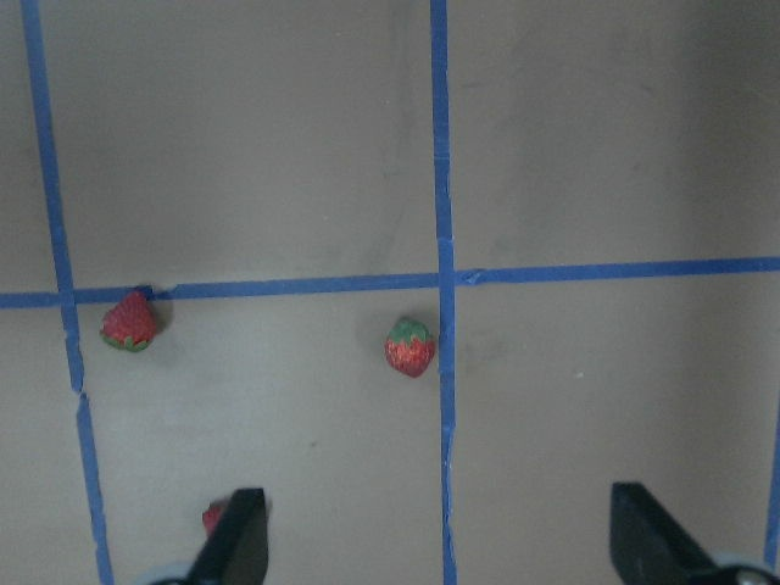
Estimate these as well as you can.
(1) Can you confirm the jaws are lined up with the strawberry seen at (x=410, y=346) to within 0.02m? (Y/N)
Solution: Y
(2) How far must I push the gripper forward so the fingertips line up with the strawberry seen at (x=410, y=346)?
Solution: 0.19m
